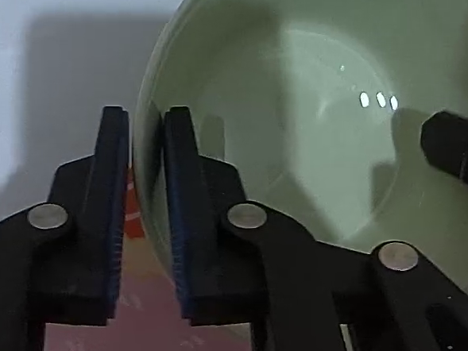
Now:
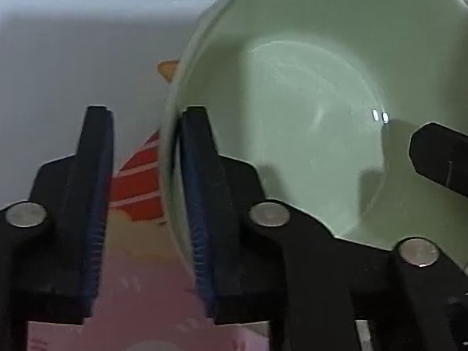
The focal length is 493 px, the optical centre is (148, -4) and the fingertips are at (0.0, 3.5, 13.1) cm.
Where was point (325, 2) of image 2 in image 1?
out of view
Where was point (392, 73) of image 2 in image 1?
[398, 58]
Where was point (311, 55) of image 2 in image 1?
[309, 42]
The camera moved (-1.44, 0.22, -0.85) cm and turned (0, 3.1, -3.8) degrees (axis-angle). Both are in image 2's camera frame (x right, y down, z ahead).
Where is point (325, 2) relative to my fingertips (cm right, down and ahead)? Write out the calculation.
In image 1: out of view, so can't triangulate
Depth ≈ 15.4 cm
Right of the camera ≈ 5.8 cm
Down from the camera ≈ 0.2 cm
Offset = (right, down, depth) - fingertips = (5.8, 0.2, 15.4) - (0.0, 3.5, 13.1) = (5.8, -3.3, 2.3) cm
Is that point where the fingertips would close? no
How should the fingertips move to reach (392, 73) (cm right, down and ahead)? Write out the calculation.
In image 1: (398, 58)
Lens distortion: significant, but it mostly cancels in the depth
With the camera's turn undone = (398, 58) rotated by (0, -3.1, 3.8) degrees = (361, 72)
Shift in x = 361 - 392 = -31 px
Pixels from centre = 361 - 148 = 213 px
Depth = (focal length × move right - pixels from centre × move ahead) / shift = (493 × (-1.44) - 213 × (-0.85)) / (-31) = (-709.92 - (-181.05)) / (-31) = -528.87 / (-31) = 17.1 cm
Right of the camera ≈ 9.3 cm
Down from the camera ≈ 2.9 cm
Offset = (right, down, depth) - fingertips = (9.3, 2.9, 17.1) - (0.0, 3.5, 13.1) = (9.3, -0.6, 4.0) cm
Is that point where the fingertips would close? no
